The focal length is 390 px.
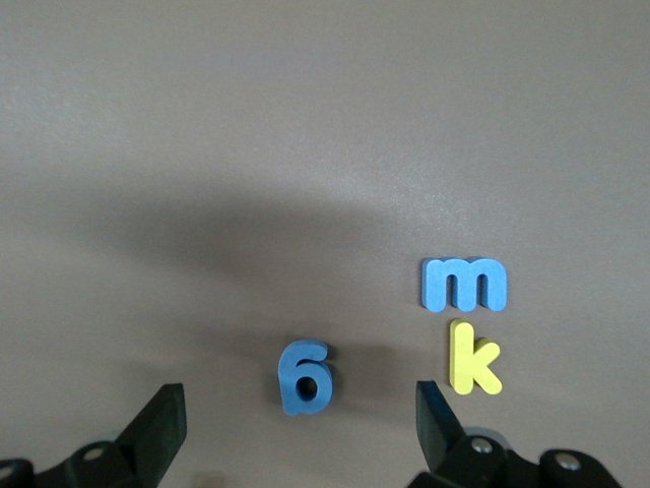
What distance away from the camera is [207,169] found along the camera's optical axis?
0.177 meters

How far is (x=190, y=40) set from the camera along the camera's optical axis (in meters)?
0.173

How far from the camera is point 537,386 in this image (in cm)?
18.4

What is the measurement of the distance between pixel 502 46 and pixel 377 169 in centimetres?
7.8

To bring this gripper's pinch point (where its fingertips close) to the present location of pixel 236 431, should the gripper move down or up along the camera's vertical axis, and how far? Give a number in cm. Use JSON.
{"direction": "down", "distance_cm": 2.8}

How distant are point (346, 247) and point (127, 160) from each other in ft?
0.350

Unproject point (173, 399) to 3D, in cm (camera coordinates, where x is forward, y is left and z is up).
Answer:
(13.7, 5.4, -5.4)

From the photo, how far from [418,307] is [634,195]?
111mm

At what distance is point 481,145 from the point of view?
6.95 inches

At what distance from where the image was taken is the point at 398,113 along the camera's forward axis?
0.576ft

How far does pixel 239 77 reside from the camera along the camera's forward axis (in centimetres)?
17.4

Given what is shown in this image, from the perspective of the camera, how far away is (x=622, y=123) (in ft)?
0.577

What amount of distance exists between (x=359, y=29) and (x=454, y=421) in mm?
160

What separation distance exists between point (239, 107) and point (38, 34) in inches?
3.69

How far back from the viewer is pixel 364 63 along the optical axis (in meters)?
0.174

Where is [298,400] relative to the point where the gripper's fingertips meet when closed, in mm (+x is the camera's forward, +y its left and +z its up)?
(13, 2, -10)

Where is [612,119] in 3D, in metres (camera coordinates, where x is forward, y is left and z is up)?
(0.176, -0.129, 0.057)

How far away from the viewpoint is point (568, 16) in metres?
0.173

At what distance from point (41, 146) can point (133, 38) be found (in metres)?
0.064

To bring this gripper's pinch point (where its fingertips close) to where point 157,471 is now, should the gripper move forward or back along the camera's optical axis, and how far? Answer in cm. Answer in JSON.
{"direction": "back", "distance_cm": 4.0}

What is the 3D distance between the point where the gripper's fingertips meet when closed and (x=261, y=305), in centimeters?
4.1

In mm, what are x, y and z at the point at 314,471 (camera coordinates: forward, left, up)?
(186, 6, -108)
